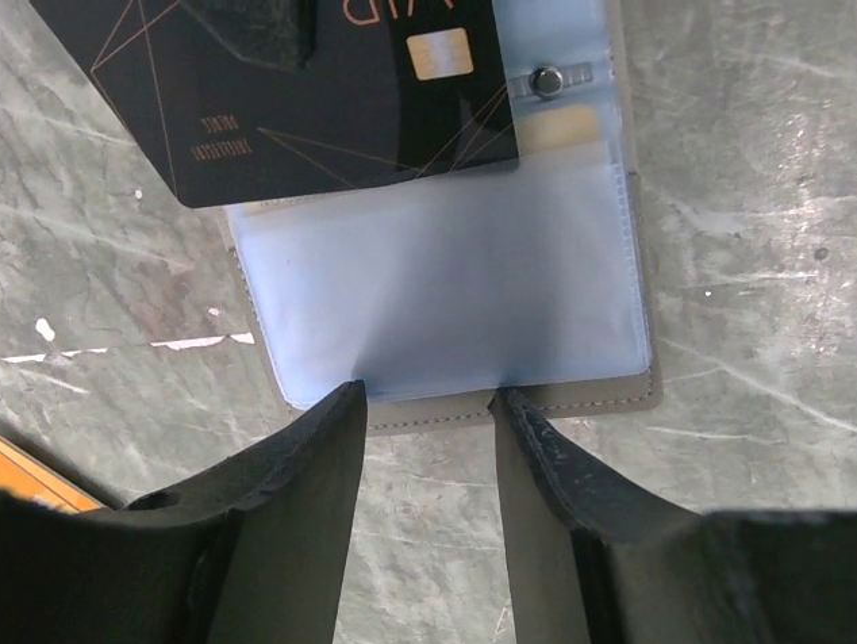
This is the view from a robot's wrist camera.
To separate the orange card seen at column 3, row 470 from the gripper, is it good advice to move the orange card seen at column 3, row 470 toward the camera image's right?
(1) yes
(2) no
(2) no
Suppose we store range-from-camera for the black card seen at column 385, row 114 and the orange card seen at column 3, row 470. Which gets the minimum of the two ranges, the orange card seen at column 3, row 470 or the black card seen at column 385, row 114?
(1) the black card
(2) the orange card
(1) the black card
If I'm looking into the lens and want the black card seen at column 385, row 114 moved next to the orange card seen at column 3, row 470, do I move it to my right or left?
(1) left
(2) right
(2) right
